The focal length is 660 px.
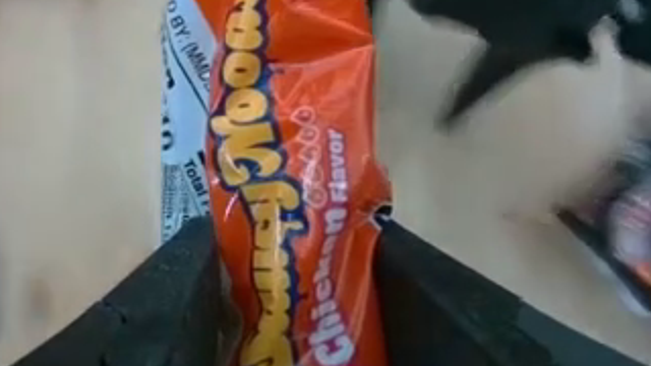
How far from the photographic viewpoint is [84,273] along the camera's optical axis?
26.6 cm

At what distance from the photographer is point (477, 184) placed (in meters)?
0.35

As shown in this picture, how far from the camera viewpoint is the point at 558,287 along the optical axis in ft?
1.16

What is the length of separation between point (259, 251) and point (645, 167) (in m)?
0.31

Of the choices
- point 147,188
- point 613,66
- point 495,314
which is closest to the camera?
point 495,314

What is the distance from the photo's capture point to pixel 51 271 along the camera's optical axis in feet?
0.86

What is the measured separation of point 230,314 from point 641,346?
0.33 meters

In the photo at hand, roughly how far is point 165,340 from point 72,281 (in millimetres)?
219

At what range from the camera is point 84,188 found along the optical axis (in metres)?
0.27

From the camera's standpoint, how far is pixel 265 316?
0.09 m

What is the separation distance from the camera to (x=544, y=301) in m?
0.35

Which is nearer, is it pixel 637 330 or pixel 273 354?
pixel 273 354

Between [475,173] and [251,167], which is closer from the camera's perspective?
[251,167]

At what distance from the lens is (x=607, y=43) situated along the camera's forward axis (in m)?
0.40

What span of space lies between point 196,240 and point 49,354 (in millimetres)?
34

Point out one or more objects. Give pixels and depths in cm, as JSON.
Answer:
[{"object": "red Spicy Chicken packet", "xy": [275, 165], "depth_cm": 9.4}]

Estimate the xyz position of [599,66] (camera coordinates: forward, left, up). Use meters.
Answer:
(0.396, -0.154, 0.068)

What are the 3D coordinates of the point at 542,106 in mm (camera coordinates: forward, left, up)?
(374, -115, 42)
